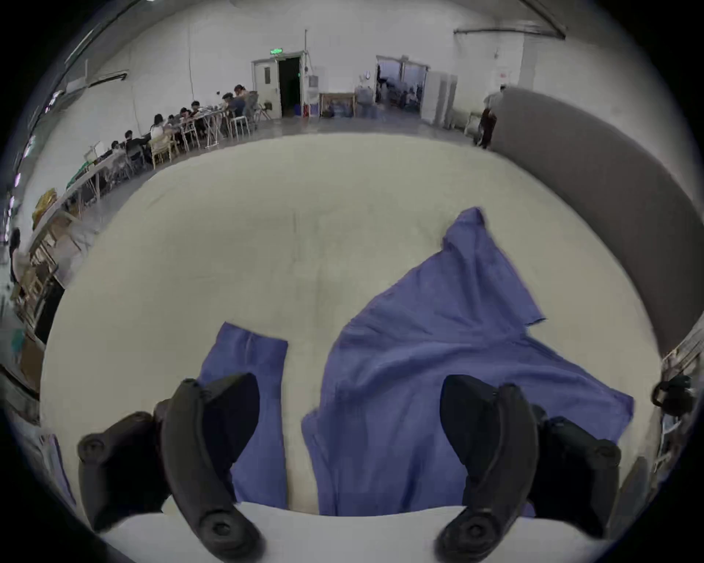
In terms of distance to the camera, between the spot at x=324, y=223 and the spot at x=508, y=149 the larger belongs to the spot at x=508, y=149.
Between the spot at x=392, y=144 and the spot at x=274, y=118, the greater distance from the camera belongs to the spot at x=274, y=118.
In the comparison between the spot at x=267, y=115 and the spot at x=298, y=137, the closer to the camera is the spot at x=298, y=137.
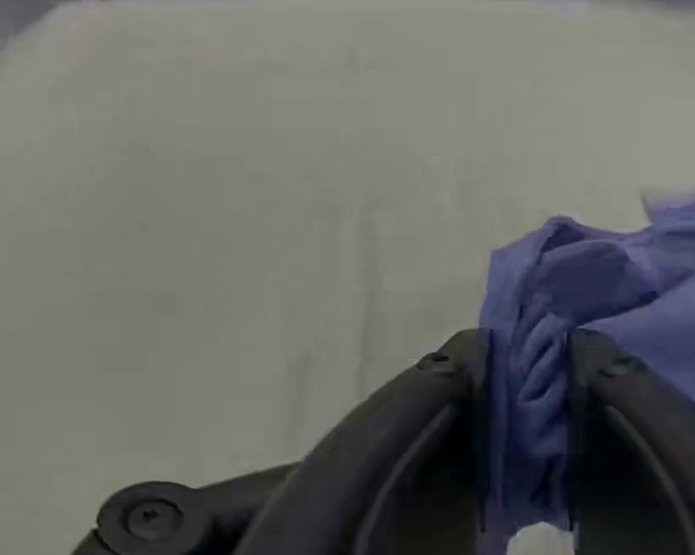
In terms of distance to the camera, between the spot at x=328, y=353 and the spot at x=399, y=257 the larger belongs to the spot at x=399, y=257.
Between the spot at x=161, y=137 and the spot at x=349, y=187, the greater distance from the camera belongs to the spot at x=161, y=137.
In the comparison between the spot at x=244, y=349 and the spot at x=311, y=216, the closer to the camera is the spot at x=244, y=349.
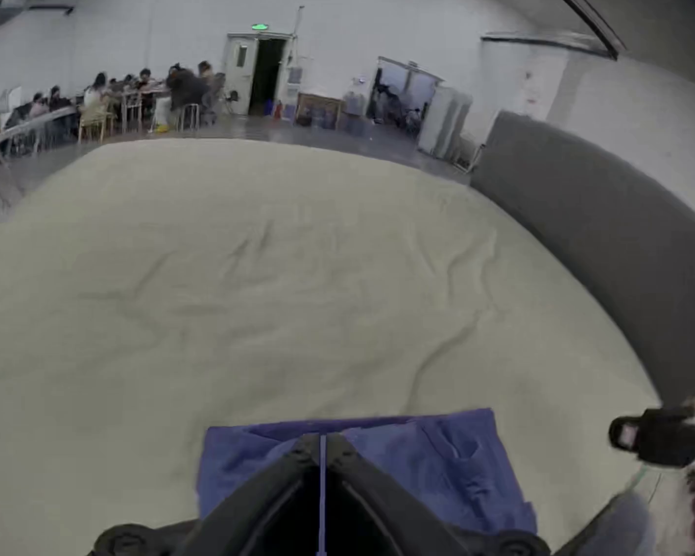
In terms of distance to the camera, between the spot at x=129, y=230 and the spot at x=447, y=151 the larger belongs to the spot at x=447, y=151.
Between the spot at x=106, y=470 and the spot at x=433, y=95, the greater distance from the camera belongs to the spot at x=433, y=95.
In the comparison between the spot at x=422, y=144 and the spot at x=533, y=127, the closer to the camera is the spot at x=533, y=127.
